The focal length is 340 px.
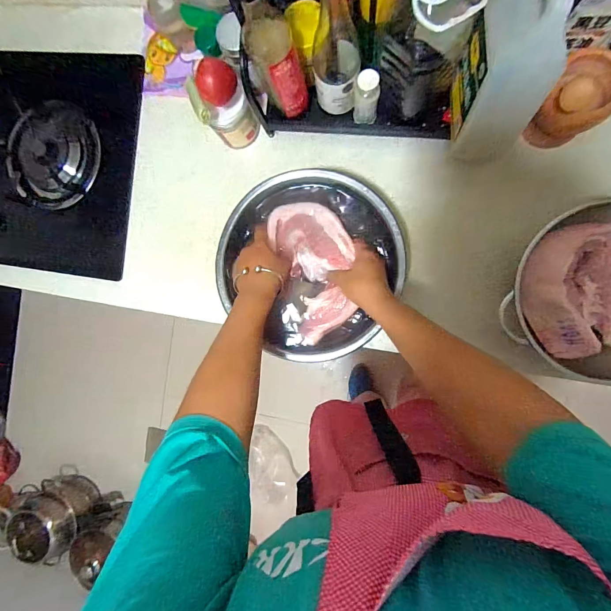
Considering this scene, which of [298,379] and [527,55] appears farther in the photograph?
[298,379]

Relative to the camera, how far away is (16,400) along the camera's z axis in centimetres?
165.8

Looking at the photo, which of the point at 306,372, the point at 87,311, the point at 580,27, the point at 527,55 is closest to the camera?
the point at 527,55

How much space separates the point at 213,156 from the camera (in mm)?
648

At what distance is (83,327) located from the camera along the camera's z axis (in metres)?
1.949

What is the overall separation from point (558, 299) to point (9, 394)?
216.4cm

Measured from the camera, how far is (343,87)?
50.7 cm

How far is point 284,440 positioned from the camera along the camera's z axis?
139.1 centimetres

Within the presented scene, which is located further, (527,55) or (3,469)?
(3,469)

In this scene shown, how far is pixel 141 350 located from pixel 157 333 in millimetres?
149

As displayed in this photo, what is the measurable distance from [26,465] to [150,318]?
0.967 metres

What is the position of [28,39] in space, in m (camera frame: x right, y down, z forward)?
(-0.619, -0.593, 0.765)

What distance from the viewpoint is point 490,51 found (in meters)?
0.390

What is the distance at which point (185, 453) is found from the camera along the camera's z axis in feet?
1.051

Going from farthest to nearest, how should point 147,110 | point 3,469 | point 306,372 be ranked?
point 3,469
point 306,372
point 147,110

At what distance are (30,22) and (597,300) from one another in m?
1.204

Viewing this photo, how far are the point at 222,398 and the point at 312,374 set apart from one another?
40.95 inches

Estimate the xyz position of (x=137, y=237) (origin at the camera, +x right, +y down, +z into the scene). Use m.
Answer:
(-0.329, -0.133, 0.674)

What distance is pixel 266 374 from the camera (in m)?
1.424

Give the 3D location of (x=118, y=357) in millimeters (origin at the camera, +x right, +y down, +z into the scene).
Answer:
(-1148, 321, 2107)

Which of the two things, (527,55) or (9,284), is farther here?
(9,284)

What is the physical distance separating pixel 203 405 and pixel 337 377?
1.043 metres

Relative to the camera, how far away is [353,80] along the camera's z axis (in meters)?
0.498
